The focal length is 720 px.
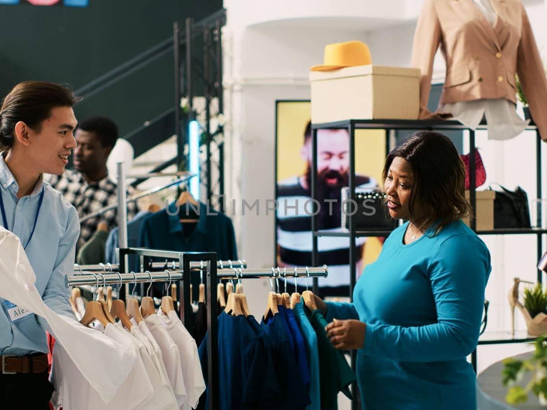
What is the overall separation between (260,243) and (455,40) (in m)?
2.95

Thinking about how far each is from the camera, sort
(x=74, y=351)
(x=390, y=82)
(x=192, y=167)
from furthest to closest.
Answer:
1. (x=192, y=167)
2. (x=390, y=82)
3. (x=74, y=351)

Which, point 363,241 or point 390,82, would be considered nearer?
point 390,82

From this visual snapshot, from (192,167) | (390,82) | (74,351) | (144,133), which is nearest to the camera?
(74,351)

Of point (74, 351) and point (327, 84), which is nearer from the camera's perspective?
point (74, 351)

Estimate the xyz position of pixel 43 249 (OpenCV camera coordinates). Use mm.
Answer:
(-700, 135, 2193)

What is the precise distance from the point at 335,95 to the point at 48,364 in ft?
7.15

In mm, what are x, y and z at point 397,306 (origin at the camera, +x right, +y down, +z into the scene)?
(359, 293, 2086)

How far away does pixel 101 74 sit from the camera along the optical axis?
31.1 feet

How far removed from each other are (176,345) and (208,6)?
810 centimetres

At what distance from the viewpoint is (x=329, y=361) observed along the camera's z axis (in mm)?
2466

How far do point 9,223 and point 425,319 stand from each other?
126 centimetres

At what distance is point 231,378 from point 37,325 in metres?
0.65

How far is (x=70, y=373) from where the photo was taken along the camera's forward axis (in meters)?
2.20

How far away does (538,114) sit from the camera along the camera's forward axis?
4.04 metres

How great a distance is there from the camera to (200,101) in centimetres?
815

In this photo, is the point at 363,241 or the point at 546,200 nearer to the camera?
the point at 546,200

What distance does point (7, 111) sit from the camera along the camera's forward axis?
2.17 metres

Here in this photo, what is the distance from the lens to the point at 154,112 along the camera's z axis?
975 cm

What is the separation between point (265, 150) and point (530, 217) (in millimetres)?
2669

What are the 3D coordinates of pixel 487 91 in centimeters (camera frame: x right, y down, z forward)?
(113, -60, 383)

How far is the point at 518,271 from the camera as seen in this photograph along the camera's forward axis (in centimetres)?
480

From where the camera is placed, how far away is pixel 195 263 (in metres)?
2.63
